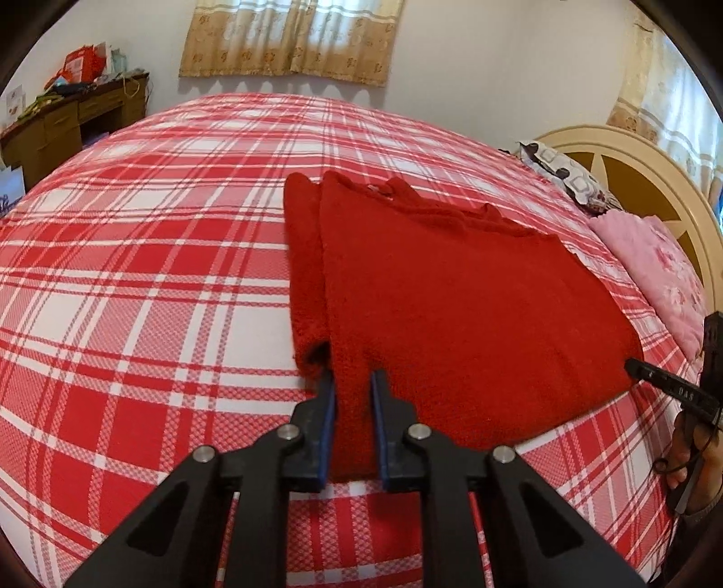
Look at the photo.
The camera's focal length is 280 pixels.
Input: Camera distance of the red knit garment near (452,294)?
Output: 0.178 metres
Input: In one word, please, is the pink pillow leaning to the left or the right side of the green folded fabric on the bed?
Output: Red
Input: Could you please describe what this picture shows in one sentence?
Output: A folded red cloth item lies on a bed with a red-and-white plaid cover, with black gripper fingers in the foreground, pillows by the headboard, and curtains and a wooden desk in the background.
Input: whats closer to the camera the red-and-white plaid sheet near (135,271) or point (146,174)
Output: the red-and-white plaid sheet near (135,271)
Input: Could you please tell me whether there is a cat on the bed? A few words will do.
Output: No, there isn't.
